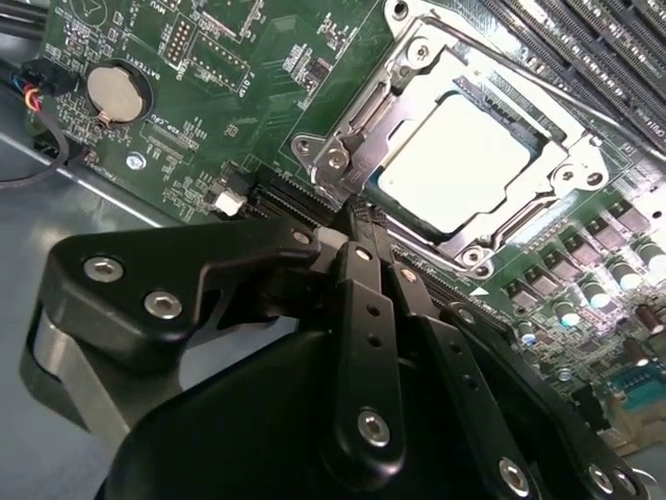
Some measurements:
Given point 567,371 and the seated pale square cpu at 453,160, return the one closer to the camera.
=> The seated pale square cpu at 453,160
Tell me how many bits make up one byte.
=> Eight bits
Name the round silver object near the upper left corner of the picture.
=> A coin cell battery
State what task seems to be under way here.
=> Working on a computer motherboard, likely handling its CPU
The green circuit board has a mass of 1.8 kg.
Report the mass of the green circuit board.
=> 1.8 kg
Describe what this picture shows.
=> A black multi-fingered robotic gripper reaches over a green motherboard that has a pale square CPU in a metal socket frame, a coin cell battery and rows of memory slots.
